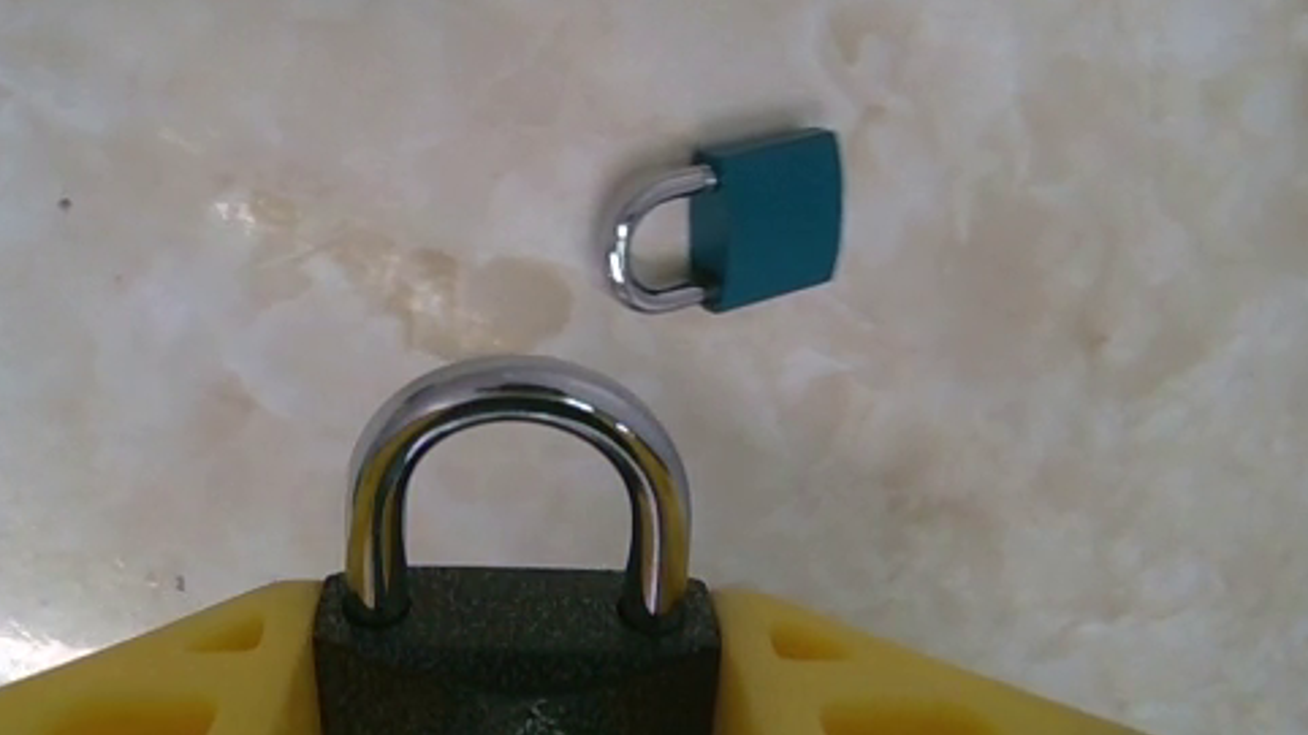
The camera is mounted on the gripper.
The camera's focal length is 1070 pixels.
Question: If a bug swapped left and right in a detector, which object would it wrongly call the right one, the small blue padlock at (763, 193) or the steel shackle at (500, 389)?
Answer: the steel shackle

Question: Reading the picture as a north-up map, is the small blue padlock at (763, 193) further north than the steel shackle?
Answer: yes

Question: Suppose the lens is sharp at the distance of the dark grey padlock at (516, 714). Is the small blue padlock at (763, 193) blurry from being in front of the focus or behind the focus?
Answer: behind the focus

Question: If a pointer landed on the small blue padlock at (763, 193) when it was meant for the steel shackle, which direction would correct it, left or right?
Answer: left

